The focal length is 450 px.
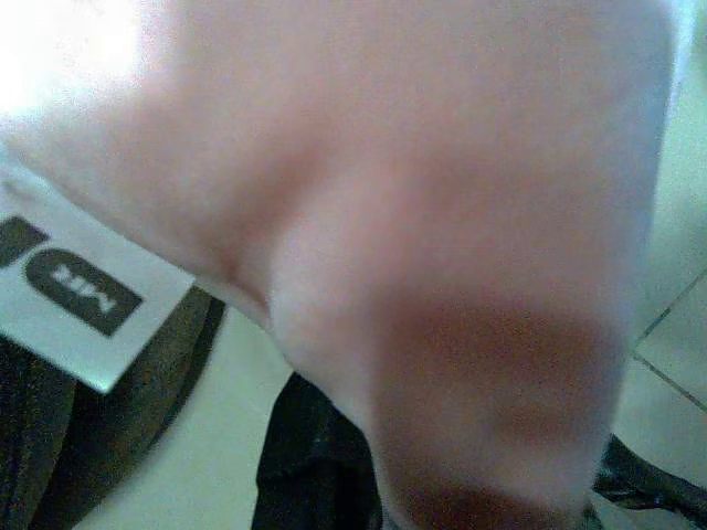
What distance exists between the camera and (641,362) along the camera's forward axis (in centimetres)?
31.4

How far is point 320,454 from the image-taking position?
0.203 feet

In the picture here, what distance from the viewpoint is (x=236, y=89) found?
0.218 ft

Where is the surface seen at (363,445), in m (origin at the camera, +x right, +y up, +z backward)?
(0.001, -0.026, -0.064)

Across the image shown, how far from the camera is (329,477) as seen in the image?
0.06 metres

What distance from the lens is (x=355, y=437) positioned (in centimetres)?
6.3

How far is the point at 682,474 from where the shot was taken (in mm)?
315

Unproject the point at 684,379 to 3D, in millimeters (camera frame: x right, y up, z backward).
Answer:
(227, -79, -309)

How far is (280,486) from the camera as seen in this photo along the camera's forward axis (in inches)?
2.57

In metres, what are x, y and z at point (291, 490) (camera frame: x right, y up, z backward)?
(-0.009, -0.032, -0.064)

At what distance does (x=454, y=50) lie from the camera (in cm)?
6.8

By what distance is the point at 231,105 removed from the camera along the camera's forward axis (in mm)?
66
